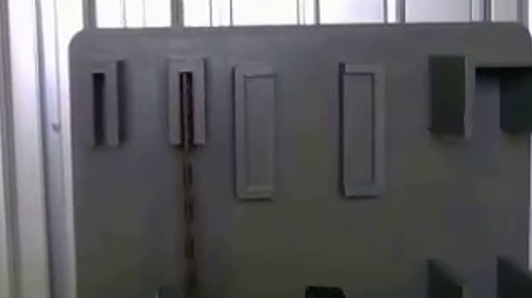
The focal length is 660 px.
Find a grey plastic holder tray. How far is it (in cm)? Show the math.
Location: (361, 158)
Opposite edges: (77, 257), (527, 249)
Span in pixels = √((527 − 77)² + (257 − 249)²) = 450 px
True span ≈ 20.5 cm
Distance = focal length × true span / span in pixels = 660 × 20.5 / 450 = 30.1 cm
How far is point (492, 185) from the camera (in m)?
0.297
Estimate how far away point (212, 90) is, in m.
0.290
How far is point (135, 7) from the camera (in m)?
0.298
